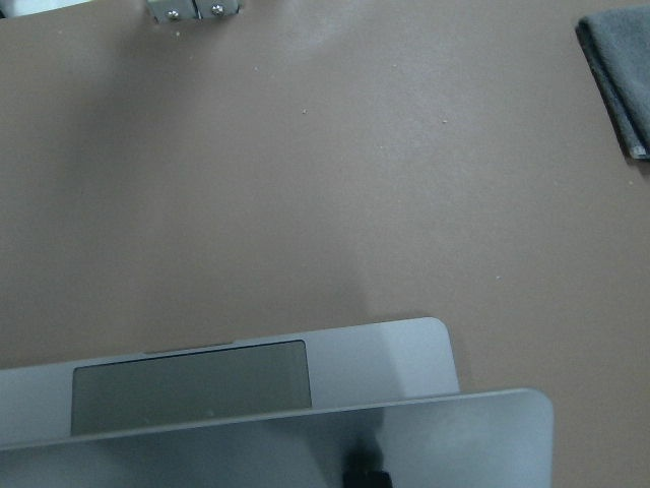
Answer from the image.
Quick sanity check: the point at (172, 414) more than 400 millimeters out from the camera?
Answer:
No
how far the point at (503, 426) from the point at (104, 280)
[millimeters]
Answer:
Best guess: 252 millimeters.
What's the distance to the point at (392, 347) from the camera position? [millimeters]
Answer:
About 275 millimeters.
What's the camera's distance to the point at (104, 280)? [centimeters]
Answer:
That's 30.2 centimeters.
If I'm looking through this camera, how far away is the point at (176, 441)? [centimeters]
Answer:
15.5 centimeters from the camera.
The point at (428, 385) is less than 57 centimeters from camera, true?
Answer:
Yes
